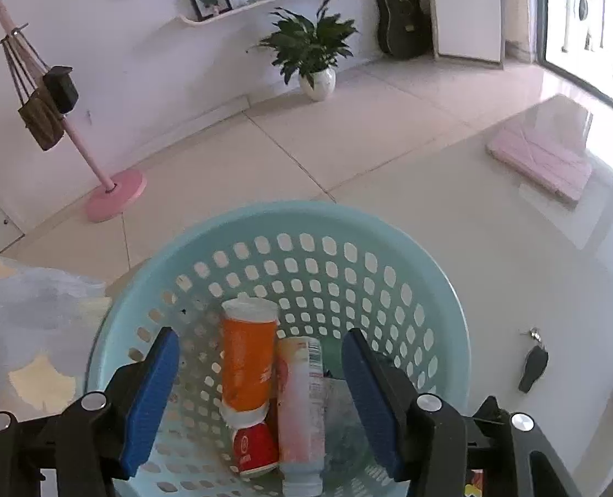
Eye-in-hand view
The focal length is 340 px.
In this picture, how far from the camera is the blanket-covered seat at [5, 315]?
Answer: 172 mm
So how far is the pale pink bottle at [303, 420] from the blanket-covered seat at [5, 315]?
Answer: 275 mm
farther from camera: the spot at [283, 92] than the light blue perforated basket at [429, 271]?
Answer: Yep
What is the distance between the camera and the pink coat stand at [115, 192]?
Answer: 1479 mm
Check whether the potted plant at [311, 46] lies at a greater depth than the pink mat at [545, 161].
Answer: Yep
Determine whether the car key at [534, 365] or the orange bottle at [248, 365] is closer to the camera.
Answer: The orange bottle
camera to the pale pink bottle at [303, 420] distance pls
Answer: 294 mm
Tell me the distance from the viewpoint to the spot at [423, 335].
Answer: 217 mm
